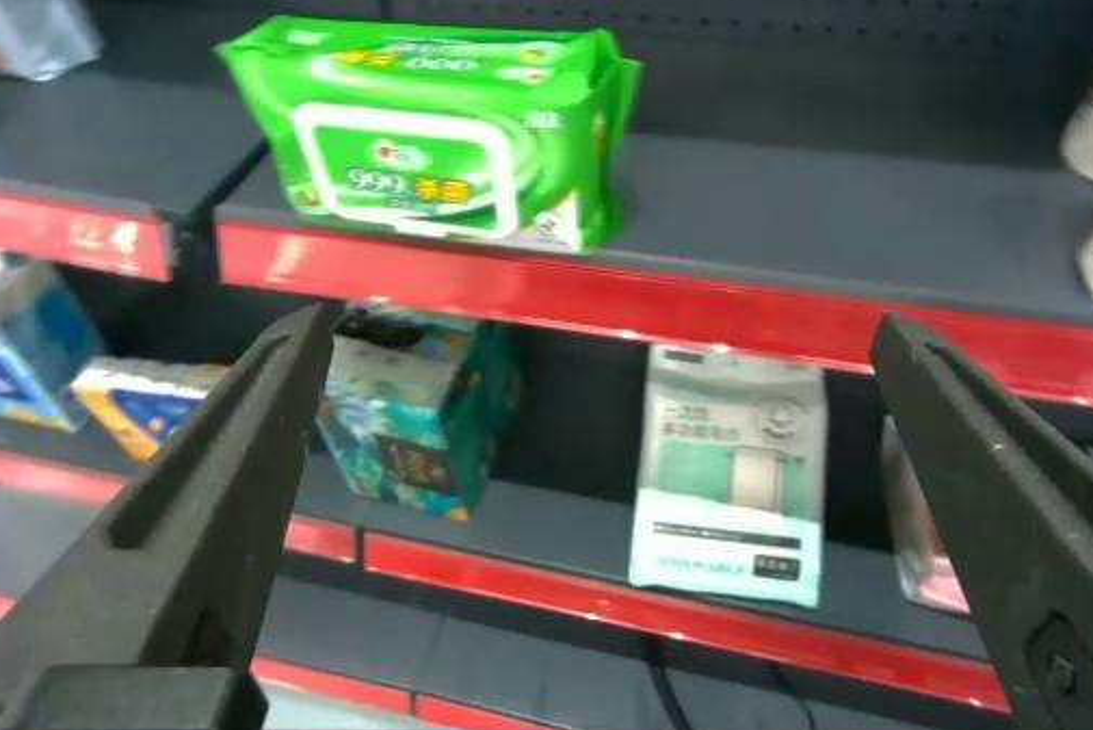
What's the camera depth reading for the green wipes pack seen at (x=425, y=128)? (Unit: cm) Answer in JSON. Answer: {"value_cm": 33.1}
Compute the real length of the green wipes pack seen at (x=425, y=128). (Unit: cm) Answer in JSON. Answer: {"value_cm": 17.8}
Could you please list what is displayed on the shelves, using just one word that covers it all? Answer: Packages
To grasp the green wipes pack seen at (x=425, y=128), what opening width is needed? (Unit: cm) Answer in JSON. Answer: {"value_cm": 10.4}
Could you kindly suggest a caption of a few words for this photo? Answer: Gripper facing red-edged store shelves
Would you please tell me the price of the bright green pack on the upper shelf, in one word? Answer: Unknown
